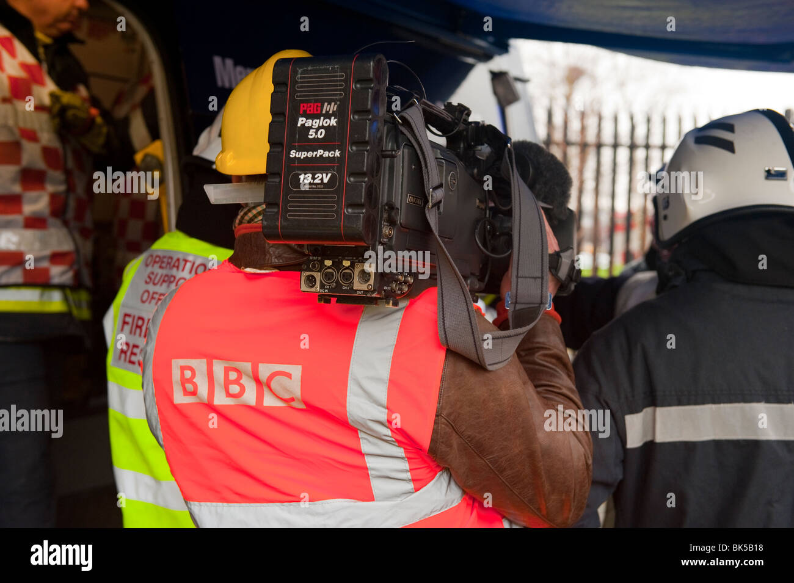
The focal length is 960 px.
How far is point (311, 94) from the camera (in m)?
1.01
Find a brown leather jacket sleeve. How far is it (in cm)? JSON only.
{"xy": [515, 431], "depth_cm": 112.7}
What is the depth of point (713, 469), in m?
1.43
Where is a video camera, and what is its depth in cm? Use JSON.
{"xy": [381, 187], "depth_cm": 103.0}
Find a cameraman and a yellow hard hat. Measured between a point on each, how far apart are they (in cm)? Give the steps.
Cameraman: at (346, 396), depth ≈ 112.6 cm
Yellow hard hat: at (248, 119), depth ≈ 117.4 cm
Difference in the image plane ≈ 35.5 cm
Depth difference = 117.4 − 112.6 = 4.8 cm
Distance = √(difference in the image plane² + depth difference²) = √(35.5² + 4.8²) = 35.8 cm
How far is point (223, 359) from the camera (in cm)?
117.4
